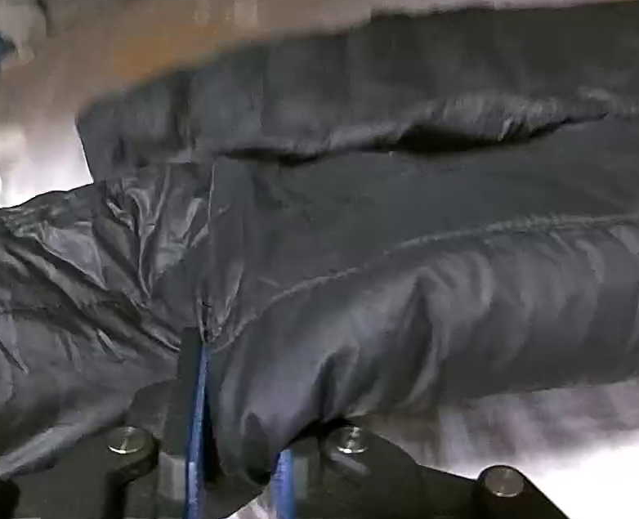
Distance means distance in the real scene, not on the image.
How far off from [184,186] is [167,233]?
1.9cm

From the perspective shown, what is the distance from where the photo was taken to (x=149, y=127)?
0.857 feet

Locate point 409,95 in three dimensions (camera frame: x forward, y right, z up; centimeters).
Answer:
(24.4, 4.8, 8.2)

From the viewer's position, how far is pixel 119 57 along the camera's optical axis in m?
0.477

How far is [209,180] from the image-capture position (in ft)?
0.534

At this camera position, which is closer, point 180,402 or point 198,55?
point 180,402

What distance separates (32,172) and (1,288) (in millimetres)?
230

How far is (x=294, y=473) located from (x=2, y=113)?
0.505 m

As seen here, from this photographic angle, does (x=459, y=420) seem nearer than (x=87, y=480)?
No

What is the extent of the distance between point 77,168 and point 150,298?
0.732 ft

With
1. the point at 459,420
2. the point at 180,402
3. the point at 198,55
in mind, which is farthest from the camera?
the point at 198,55

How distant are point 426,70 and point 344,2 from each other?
13.03 inches

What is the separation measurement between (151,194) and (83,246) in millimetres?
29

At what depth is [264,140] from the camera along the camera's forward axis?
240 mm

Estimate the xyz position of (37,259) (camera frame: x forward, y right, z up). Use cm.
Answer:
(14.7, -9.2, -0.1)

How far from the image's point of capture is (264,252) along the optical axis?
0.134 metres

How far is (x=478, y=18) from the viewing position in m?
0.306

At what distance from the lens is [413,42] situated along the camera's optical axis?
285 millimetres

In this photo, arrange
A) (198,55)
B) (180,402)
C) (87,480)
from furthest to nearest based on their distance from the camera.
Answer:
(198,55)
(180,402)
(87,480)

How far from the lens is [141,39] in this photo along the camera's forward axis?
51.0 cm

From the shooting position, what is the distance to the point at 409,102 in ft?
0.790

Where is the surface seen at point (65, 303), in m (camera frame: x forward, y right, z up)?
(0.137, -0.075, -0.015)

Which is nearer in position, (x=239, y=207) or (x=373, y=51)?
(x=239, y=207)
